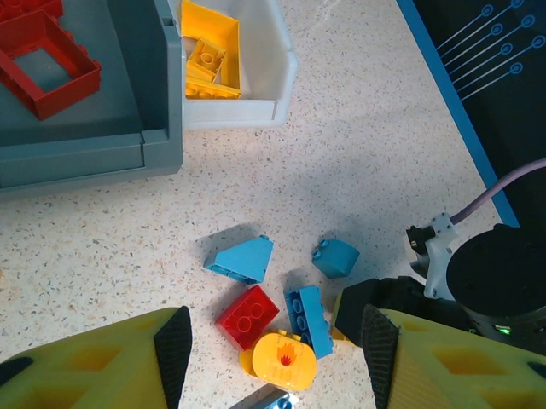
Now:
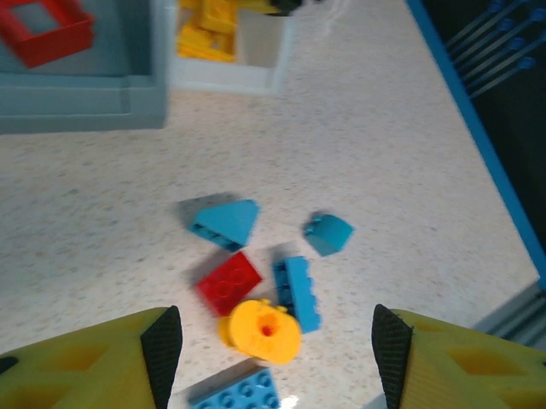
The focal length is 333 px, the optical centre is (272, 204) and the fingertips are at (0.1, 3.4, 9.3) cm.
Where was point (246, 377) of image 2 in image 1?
[268, 404]
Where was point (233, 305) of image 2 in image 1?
[253, 339]
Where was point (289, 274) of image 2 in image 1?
[302, 302]
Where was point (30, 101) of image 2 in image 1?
[53, 168]
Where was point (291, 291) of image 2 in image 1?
[304, 318]
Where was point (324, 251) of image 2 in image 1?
[331, 273]
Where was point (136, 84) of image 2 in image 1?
[151, 139]
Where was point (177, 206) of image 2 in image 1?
[193, 245]
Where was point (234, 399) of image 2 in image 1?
out of view
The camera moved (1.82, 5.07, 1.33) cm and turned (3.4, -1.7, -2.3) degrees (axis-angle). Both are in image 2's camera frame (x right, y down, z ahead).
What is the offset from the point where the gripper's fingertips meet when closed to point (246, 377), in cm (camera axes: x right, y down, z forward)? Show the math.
Same point in image 1: (268, 404)
Lens distortion: small
Without the rotation = (268, 404) rotated by (-3.4, 1.7, 2.3) degrees = (269, 432)
Shift in y = 432 - 377 = 55 px
Pixels from centre = 432 - 204 = 228 px
Depth = (focal length * move down - pixels from centre * move ahead) / shift = (333 * 5.07 - 228 * 1.33) / 55 = (1688.31 - 303.24) / 55 = 1385.07 / 55 = 25.2 cm
Right of the camera ≈ -2.1 cm
Down from the camera ≈ 13.2 cm
From the fingertips = (right, down, depth) - fingertips = (-2.1, 13.2, 25.2) - (0.1, 3.4, 9.3) = (-2.2, 9.8, 15.9) cm
Is that point where the fingertips would close? no
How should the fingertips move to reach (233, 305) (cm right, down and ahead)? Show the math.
Same point in image 1: (253, 339)
Lens distortion: small
Without the rotation = (253, 339) rotated by (-3.4, 1.7, 2.3) degrees = (257, 362)
Shift in y = 362 - 305 = 57 px
Pixels from centre = 362 - 204 = 158 px
Depth = (focal length * move down - pixels from centre * move ahead) / shift = (333 * 5.07 - 158 * 1.33) / 57 = (1688.31 - 210.14) / 57 = 1478.17 / 57 = 25.9 cm
Right of the camera = (x - centre x) * depth / focal length = (233 - 272) * 25.9 / 333 = -3.0 cm
Down from the camera = (y - centre y) * depth / focal length = (305 - 204) * 25.9 / 333 = 7.9 cm
From the fingertips = (right, down, depth) - fingertips = (-3.0, 7.9, 25.9) - (0.1, 3.4, 9.3) = (-3.1, 4.5, 16.6) cm
Is that point where the fingertips would close? no
